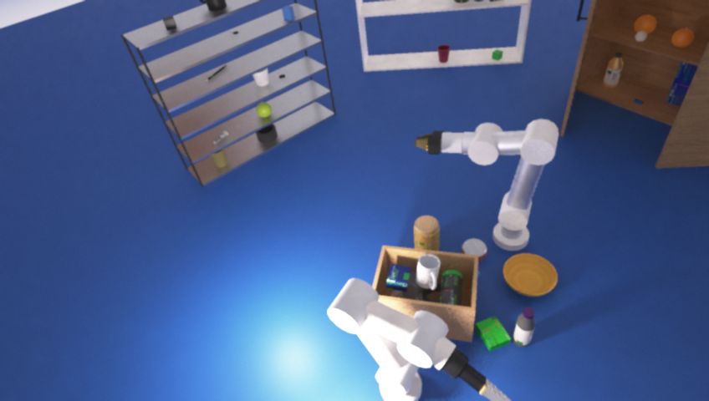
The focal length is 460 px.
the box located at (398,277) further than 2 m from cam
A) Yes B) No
B
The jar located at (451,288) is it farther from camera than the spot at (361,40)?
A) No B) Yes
A
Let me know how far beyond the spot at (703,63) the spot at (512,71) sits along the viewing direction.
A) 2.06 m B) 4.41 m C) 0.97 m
C
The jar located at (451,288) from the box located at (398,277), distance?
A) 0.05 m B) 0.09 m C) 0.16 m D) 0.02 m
C
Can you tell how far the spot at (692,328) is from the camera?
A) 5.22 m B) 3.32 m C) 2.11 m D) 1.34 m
D
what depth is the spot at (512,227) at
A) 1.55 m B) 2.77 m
A
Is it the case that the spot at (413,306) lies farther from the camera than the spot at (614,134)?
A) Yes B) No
B
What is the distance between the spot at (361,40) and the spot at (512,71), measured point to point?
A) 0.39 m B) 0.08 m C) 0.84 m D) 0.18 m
C
